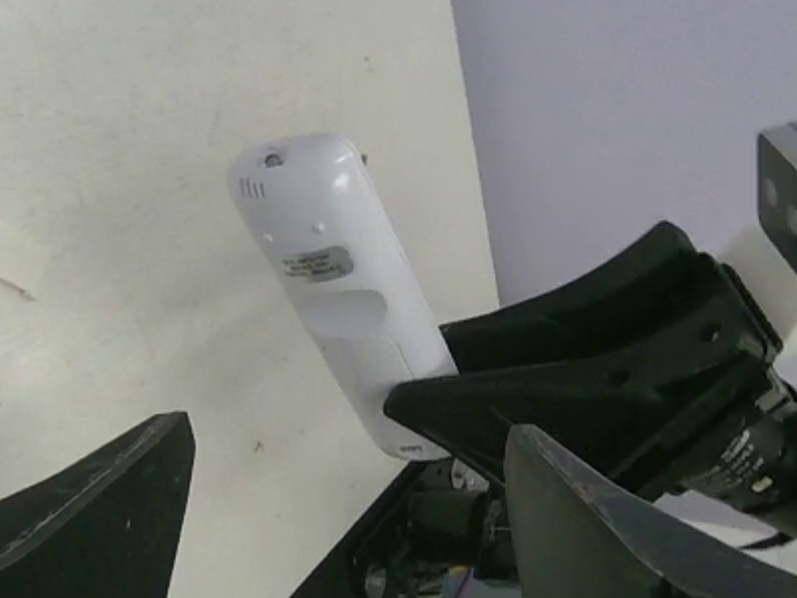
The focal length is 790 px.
What's the left-right separation from the fingertips to the white air-conditioner remote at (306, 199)? Give it in centimetres.
1.6 left
Suppose you drive the end effector forward by 5 cm. Would you still come up short of the white air-conditioner remote?
Yes
